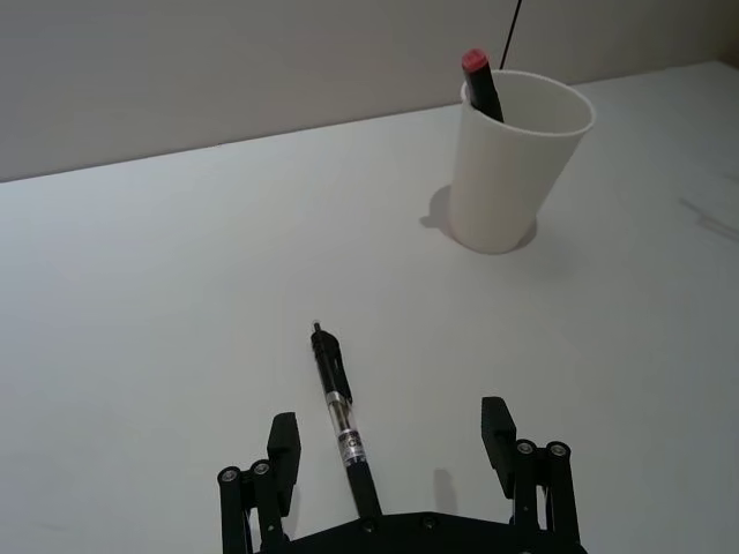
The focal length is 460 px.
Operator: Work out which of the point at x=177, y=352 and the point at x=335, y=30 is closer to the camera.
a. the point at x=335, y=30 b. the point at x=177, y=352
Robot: b
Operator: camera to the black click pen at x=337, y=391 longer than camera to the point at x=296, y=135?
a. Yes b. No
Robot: b
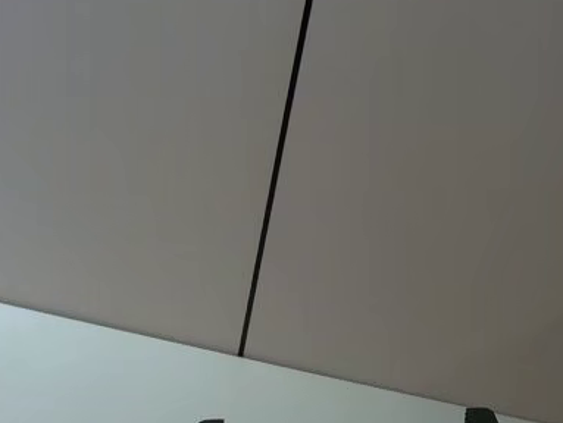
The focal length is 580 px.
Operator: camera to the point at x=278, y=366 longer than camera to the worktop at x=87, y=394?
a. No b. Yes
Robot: b
